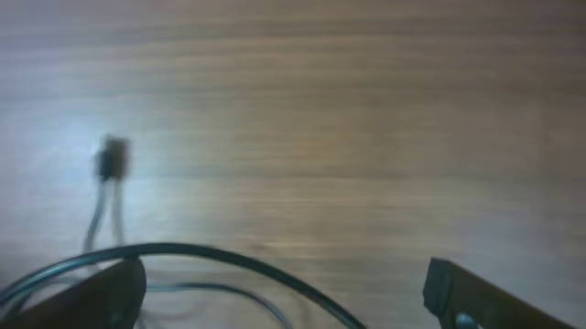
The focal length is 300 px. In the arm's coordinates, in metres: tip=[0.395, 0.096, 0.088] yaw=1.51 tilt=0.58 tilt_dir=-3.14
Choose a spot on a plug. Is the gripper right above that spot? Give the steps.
Plug: pixel (112, 160)
Going straight down, the gripper lands at: (296, 240)
Offset right in the picture ≈ -0.129 m
Offset up in the picture ≈ 0.052 m
Picture right, in the arm's axes = (cos(yaw), sin(yaw)) = (cos(1.51), sin(1.51)) = (0.061, 0.998)
Picture up, in the arm's axes = (-sin(yaw), cos(yaw)) = (-0.998, 0.061)
Move = offset right × picture right + offset up × picture up = -0.129 × (0.061, 0.998) + 0.052 × (-0.998, 0.061) = (-0.060, -0.126) m
Goal = tip + move = (0.395, 0.096) + (-0.060, -0.126) = (0.335, -0.030) m
Length of the move = √((-0.060)² + (-0.126)²) = 0.140 m
Lined up (within 0.02 m)? 0.140 ≥ 0.02, so no
